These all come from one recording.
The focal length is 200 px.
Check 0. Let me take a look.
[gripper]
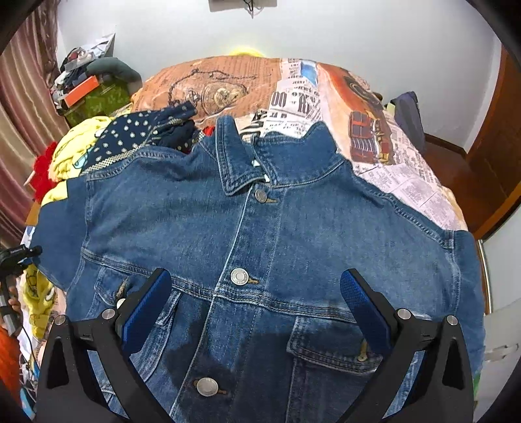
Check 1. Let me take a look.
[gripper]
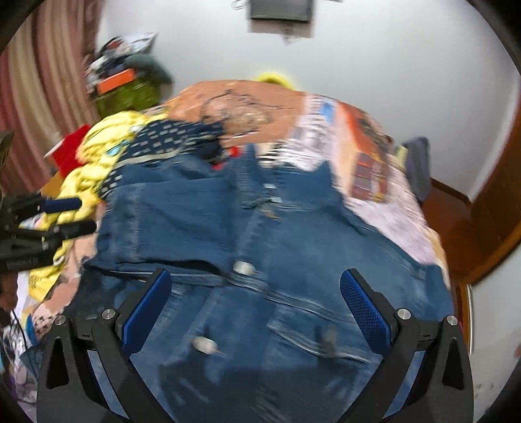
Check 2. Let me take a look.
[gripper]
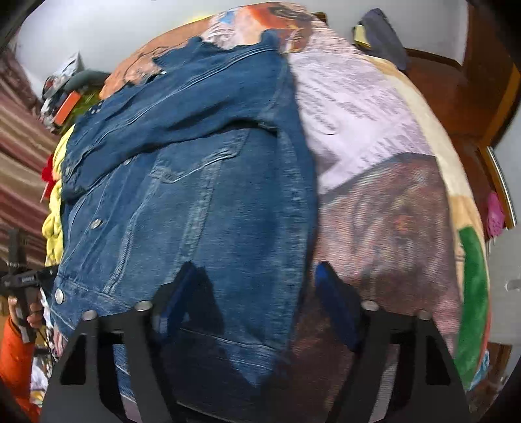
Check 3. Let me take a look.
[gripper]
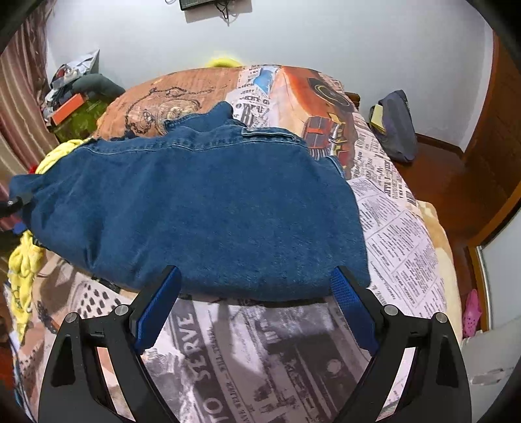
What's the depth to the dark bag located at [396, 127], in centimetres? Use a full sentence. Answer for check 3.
From the lens, the dark bag located at [396, 127] is about 94.0 cm away.
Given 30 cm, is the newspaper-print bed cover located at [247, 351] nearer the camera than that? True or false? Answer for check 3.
True
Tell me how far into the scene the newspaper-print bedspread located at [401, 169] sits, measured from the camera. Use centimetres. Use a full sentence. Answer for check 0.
The distance between the lens and the newspaper-print bedspread located at [401, 169] is 28.1 cm.
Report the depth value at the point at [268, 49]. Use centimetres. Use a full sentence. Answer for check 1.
The point at [268, 49] is at a depth of 101.7 cm.
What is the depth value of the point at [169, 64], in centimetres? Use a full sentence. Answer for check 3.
From the lens, the point at [169, 64] is about 101.7 cm away.
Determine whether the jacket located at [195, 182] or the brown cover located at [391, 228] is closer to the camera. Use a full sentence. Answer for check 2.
Between the jacket located at [195, 182] and the brown cover located at [391, 228], the one closer to the camera is the brown cover.
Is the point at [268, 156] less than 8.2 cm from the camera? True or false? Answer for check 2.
False
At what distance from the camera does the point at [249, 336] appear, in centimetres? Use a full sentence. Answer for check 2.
The scene depth at the point at [249, 336] is 8.7 cm.
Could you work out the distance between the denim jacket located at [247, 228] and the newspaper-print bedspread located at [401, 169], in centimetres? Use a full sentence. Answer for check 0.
Between the denim jacket located at [247, 228] and the newspaper-print bedspread located at [401, 169], the distance is 29.2 cm.
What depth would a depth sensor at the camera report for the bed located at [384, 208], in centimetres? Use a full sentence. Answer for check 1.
The scene depth at the bed located at [384, 208] is 33.9 cm.
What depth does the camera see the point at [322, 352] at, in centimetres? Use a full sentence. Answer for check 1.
Along the camera's viewing axis, the point at [322, 352] is 16.1 cm out.
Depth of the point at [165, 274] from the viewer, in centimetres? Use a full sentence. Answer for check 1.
The point at [165, 274] is at a depth of 9.9 cm.
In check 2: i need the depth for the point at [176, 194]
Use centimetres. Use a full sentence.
Seen from the camera, the point at [176, 194] lies at a depth of 15.9 cm.
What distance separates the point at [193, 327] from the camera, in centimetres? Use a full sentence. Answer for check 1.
The depth of the point at [193, 327] is 17.1 cm.
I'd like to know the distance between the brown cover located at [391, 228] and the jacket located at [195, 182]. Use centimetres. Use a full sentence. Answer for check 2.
A string stretched from the brown cover located at [391, 228] to the jacket located at [195, 182] would measure 14.6 cm.
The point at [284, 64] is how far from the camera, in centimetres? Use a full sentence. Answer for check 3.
Along the camera's viewing axis, the point at [284, 64] is 99.1 cm out.
